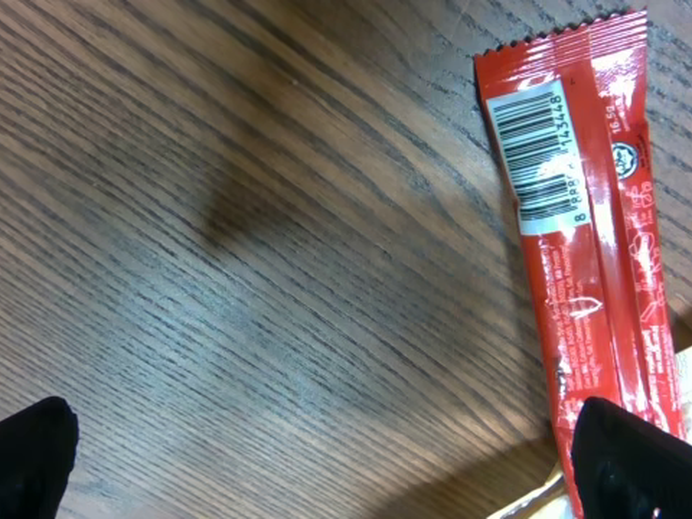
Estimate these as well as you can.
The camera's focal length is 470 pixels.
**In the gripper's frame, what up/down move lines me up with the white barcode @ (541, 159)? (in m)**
0.046 meters up.

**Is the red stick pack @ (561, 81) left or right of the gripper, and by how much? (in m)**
0.054 meters to the right.

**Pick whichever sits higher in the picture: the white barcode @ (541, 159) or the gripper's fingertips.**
The white barcode @ (541, 159).

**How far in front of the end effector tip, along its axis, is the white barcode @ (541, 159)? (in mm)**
Roughly 34 millimeters.

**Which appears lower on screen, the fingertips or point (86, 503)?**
Point (86, 503).

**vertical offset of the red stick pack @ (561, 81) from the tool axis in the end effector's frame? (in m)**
0.063 meters up.

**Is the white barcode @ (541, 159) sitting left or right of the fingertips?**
Right.

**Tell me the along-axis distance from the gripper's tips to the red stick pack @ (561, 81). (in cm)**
Roughly 3.7 centimeters.

